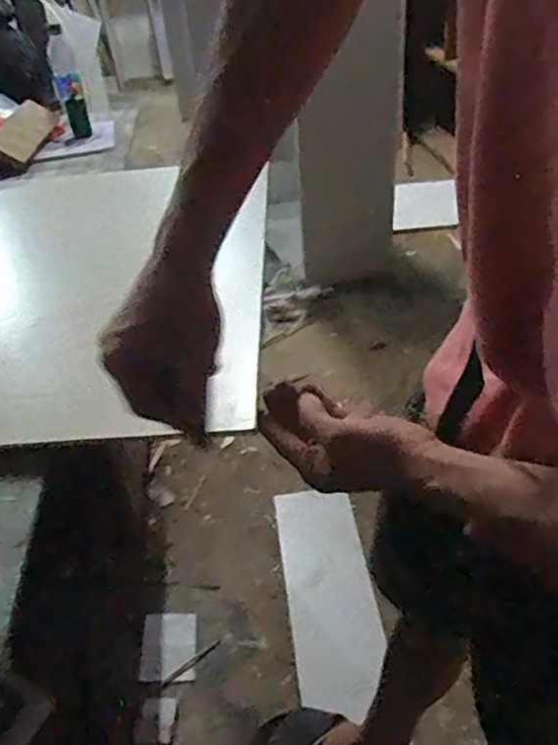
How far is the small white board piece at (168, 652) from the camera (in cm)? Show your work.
Edge pixels: (163, 613), (163, 681)
Physical span ≈ 14.0 cm
Apparent span = 681 − 613 = 68 px
Focal length ≈ 600 px
Distance = focal length × physical span / apparent span = 600 × 14.0 / 68 = 123.5 cm
